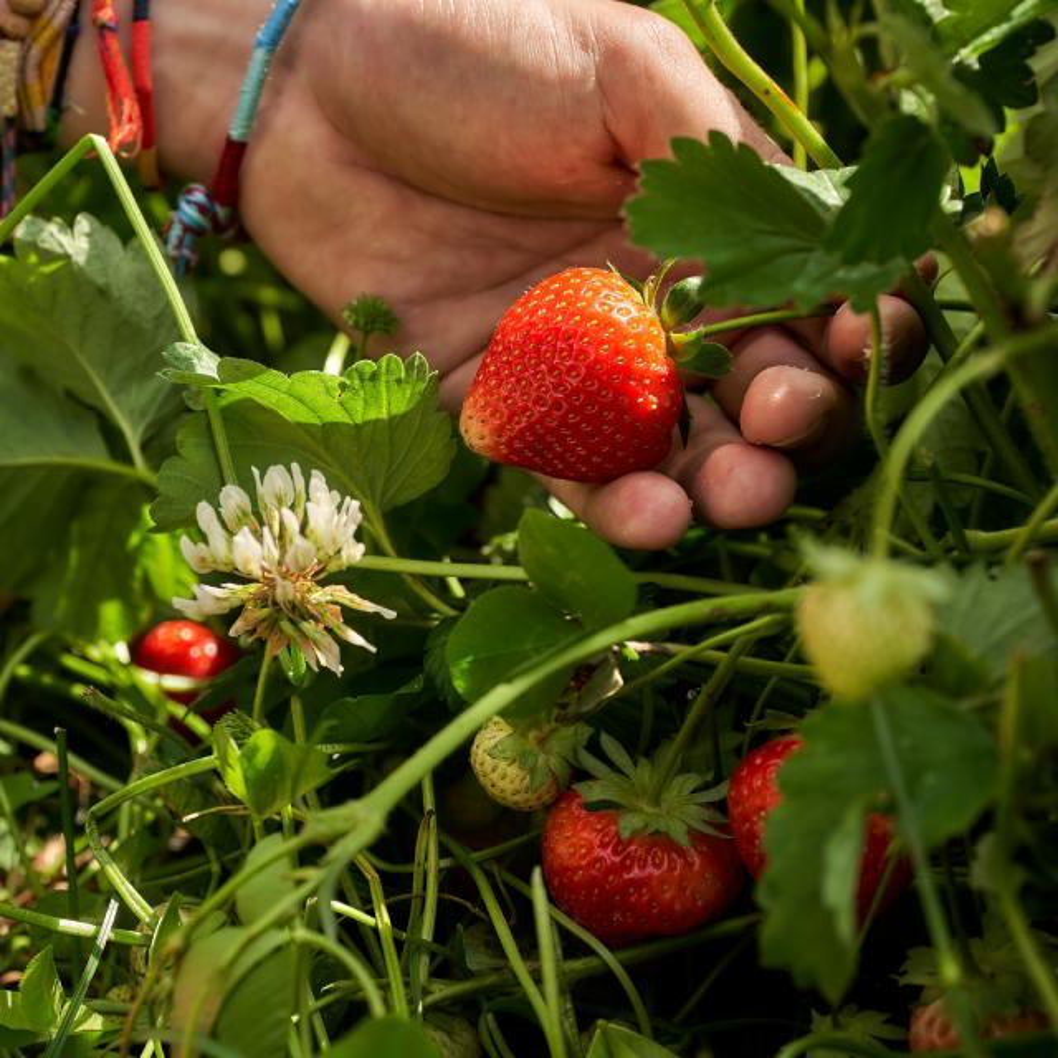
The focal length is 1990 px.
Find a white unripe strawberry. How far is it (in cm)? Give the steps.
Position in the image: (511, 769)
Edge pixels: (478, 731), (544, 805)
Span in pixels = √((544 - 478)² + (805 - 731)²) = 99 px
Actual span ≈ 1.7 cm
Depth = focal length · actual span / span in pixels = 1990 · 1.7 / 99 = 34.2 cm
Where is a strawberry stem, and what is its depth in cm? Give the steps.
Position in the image: (706, 705)
Edge pixels: (650, 800), (762, 617)
Span in pixels = √((762 - 650)² + (800 - 617)²) = 215 px
Actual span ≈ 3.6 cm
Depth = focal length · actual span / span in pixels = 1990 · 3.6 / 215 = 33.3 cm
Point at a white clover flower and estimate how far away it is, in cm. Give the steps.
Position in the image: (281, 564)
Edge pixels: (235, 485), (341, 671)
Span in pixels = √((341 - 235)² + (671 - 485)²) = 214 px
Actual span ≈ 3.5 cm
Depth = focal length · actual span / span in pixels = 1990 · 3.5 / 214 = 32.5 cm
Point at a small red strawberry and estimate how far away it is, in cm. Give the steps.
Position in the image: (576, 382)
Edge pixels: (490, 458), (653, 311)
Span in pixels = √((653 - 490)² + (458 - 311)²) = 219 px
Actual span ≈ 4.0 cm
Depth = focal length · actual span / span in pixels = 1990 · 4.0 / 219 = 36.3 cm
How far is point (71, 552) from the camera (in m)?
0.473
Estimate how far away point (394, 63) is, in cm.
44.7
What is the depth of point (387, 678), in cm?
38.4
